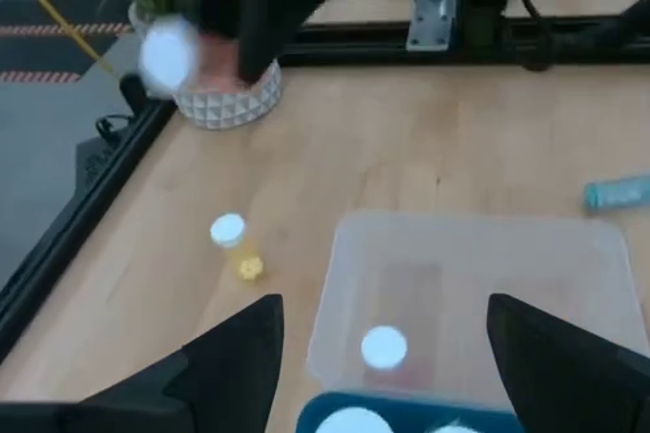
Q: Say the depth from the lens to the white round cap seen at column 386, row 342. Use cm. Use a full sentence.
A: The camera sees the white round cap seen at column 386, row 342 at a depth of 25cm.
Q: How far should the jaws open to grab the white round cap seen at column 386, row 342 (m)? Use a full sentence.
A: The width across the white round cap seen at column 386, row 342 works out to 0.03m.
